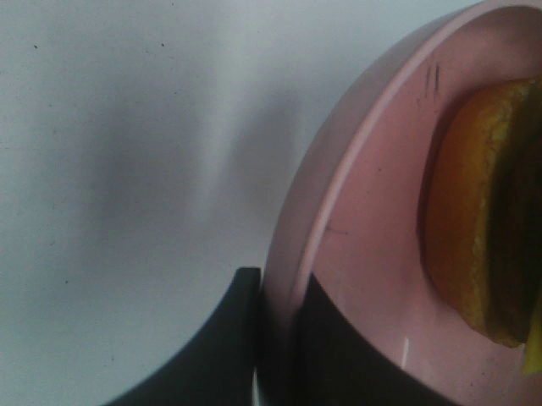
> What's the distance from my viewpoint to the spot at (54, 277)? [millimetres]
179
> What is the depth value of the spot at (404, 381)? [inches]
2.6
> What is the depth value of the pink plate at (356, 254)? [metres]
0.140
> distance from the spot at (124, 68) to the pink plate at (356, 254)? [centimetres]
12.9
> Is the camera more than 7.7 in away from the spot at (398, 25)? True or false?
True.
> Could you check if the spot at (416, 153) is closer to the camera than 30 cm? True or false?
True.
